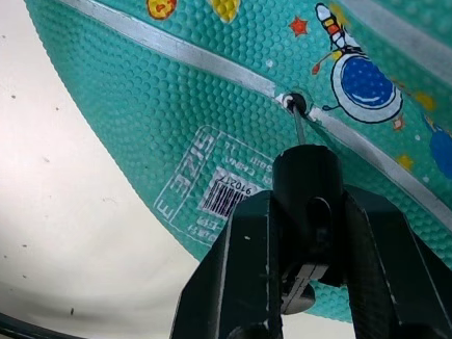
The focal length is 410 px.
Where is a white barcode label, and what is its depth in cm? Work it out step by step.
Location: (228, 189)
Opposite edges: (220, 215), (239, 177)
Apparent size = sqrt((239 - 220)^2 + (215 - 177)^2) = 42 px
Physical size: about 1.4 cm
Distance from the camera = focal length * physical size / apparent size = 410 * 1.4 / 42 = 13.7 cm
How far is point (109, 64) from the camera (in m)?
0.12
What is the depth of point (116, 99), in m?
0.12
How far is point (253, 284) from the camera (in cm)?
6.6
